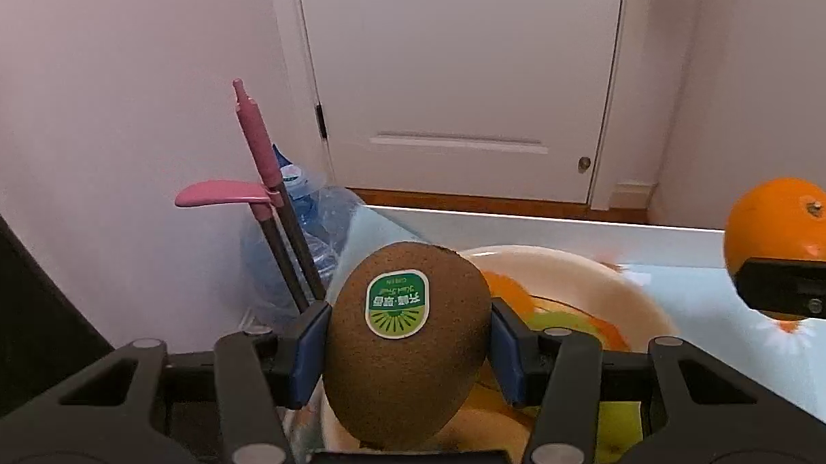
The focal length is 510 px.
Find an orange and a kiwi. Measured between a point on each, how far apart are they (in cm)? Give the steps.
Orange: at (786, 218), depth ≈ 14.5 cm
Kiwi: at (401, 359), depth ≈ 12.5 cm
Gap across the image ≈ 14.1 cm
Depth gap = 14.5 − 12.5 = 2.0 cm
Total distance = √(gap across the image² + depth gap²) = √(14.1² + 2.0²) = 14.2 cm
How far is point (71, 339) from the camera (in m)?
0.382
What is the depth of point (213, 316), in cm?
100.3
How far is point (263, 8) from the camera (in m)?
1.104
